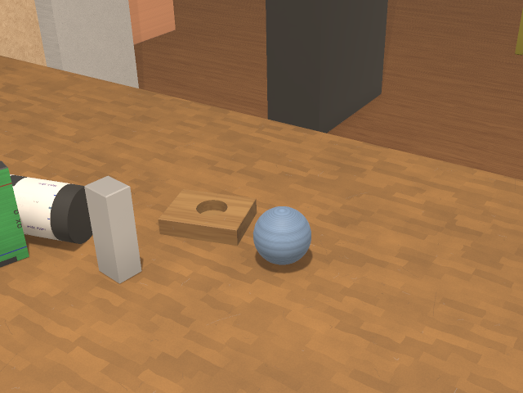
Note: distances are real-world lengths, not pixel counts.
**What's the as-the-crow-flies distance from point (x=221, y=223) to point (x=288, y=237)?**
72 millimeters

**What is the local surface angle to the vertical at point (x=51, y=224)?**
5 deg

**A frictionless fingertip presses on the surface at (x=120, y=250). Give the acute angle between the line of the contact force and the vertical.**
90 deg

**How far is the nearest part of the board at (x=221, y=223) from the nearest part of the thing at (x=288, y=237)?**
19 millimeters

